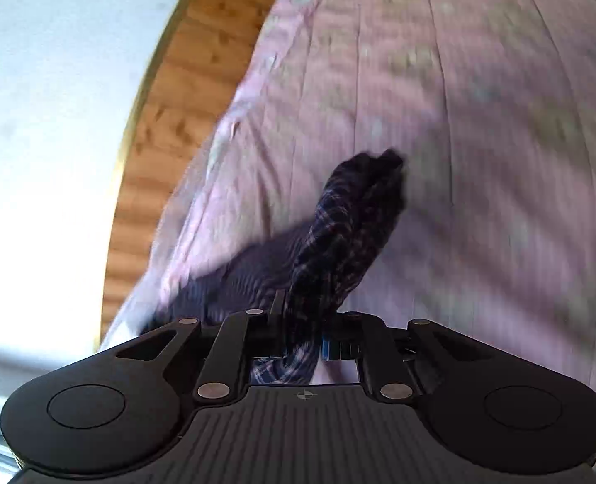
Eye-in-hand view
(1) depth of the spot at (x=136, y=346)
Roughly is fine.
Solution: Roughly 7 cm from the viewpoint.
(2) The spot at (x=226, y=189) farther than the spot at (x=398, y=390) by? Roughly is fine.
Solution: About 48 cm.
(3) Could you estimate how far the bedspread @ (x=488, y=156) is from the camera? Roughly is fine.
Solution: It's roughly 17 cm from the lens.
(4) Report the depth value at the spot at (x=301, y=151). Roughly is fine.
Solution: The camera is 37 cm from the spot at (x=301, y=151).
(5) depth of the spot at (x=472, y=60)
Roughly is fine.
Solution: It's about 19 cm away.
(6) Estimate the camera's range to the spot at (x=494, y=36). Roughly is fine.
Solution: About 17 cm from the camera.
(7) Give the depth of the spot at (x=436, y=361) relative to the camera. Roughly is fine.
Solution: Estimated at 7 cm.
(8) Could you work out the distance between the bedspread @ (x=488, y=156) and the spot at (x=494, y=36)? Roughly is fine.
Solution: roughly 11 cm
